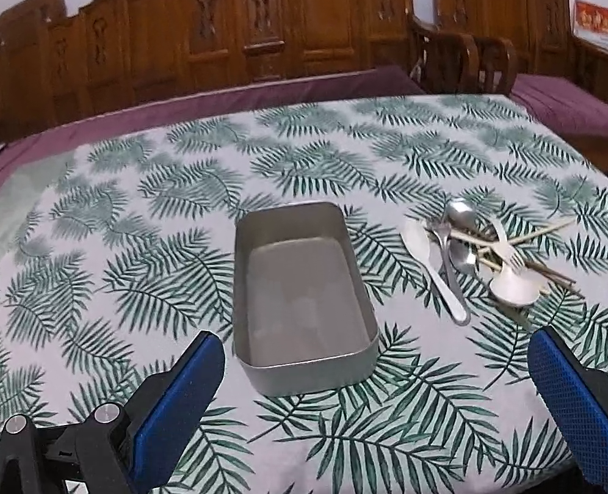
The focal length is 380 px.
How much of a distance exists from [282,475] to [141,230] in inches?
15.81

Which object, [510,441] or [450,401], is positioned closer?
[510,441]

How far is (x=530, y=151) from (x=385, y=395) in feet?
1.83

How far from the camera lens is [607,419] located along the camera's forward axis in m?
0.06

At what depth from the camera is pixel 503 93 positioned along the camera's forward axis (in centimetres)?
91.0

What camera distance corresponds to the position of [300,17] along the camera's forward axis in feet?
4.13

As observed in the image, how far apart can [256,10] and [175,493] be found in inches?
58.54

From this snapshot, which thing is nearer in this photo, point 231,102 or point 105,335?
point 105,335

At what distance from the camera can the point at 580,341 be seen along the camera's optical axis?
0.30m

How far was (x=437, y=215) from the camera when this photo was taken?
0.48 meters

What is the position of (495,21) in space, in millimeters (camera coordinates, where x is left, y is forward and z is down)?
(-782, 1239, -973)

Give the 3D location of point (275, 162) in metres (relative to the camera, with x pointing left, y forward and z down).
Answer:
(0.051, 0.633, -0.144)

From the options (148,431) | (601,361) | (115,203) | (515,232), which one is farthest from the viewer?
(115,203)

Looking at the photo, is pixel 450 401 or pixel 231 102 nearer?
pixel 450 401

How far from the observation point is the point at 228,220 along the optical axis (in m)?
0.53

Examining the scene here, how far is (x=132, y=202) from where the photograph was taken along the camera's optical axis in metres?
0.59

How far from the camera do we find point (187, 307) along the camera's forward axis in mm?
411

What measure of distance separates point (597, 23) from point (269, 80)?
5.280 feet

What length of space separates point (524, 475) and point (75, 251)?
631 mm

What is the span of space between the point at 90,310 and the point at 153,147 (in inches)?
17.22

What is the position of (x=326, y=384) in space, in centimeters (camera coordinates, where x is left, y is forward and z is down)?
(-1.6, 30.9, 11.8)

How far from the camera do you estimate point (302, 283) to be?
41.8 centimetres

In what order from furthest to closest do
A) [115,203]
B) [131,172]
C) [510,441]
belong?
[131,172] > [115,203] > [510,441]
